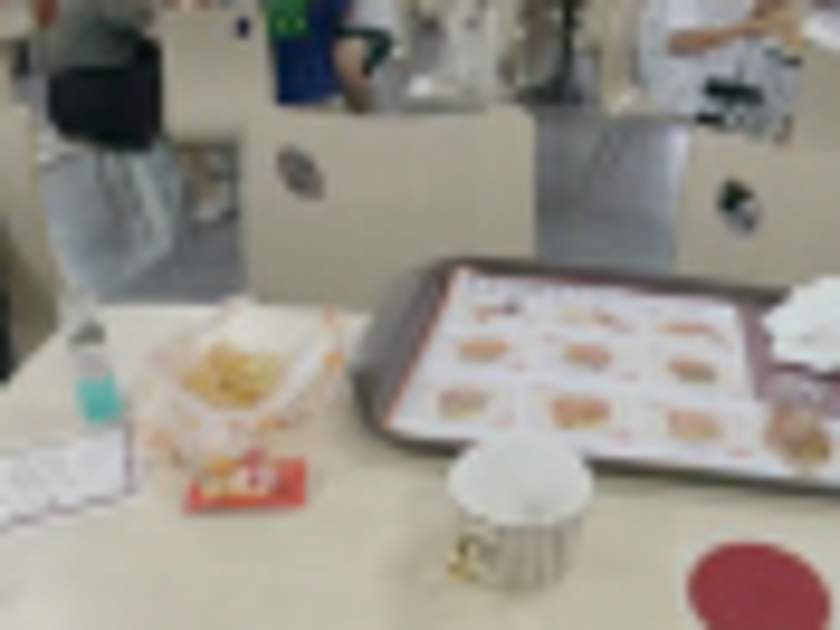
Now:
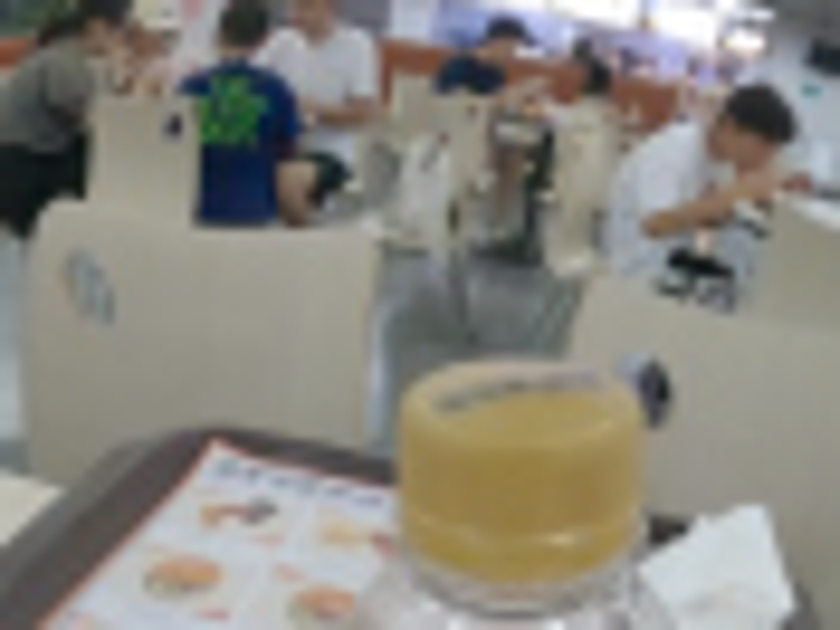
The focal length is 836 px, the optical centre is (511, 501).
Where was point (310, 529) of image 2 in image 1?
[552, 313]
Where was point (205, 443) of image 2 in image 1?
[452, 270]
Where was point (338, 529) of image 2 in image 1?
[570, 312]
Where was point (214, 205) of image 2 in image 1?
[290, 89]
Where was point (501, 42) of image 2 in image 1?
out of view
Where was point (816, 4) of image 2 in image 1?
out of view
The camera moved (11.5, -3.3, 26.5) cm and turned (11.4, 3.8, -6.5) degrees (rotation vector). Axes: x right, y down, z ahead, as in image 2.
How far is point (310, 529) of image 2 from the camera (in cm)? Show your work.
Match in image 1: (552, 313)
Lens distortion: small
Without the rotation = (552, 313) rotated by (-11.4, -3.8, 6.5) degrees = (507, 485)
Disparity in x = 507 − 310 = 197 px
Pixels from centre = 507 − 511 = -4 px
Depth = (focal length × move right − pixels from centre × move ahead) ÷ disparity = (836 × 11.5 − (-4) × 26.5) ÷ 197 = (9614 − (-106)) ÷ 197 = 9720 ÷ 197 = 49.3 cm
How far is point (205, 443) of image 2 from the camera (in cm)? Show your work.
Match in image 1: (452, 270)
Lens distortion: too large to triangulate
Depth ≈ 54.7 cm
